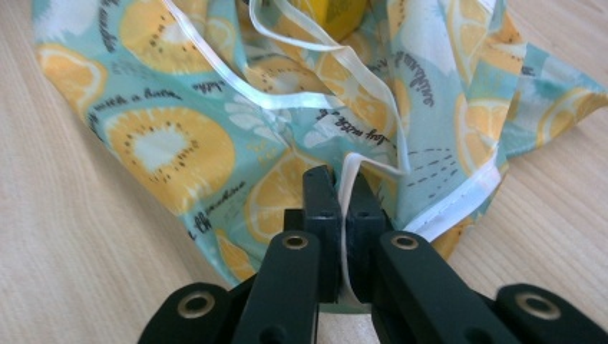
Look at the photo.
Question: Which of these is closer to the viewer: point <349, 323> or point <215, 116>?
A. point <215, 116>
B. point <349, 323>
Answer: B. point <349, 323>

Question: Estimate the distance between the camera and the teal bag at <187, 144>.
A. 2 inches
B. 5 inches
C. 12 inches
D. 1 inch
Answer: B. 5 inches

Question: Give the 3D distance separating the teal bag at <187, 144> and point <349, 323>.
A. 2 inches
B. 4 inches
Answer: B. 4 inches

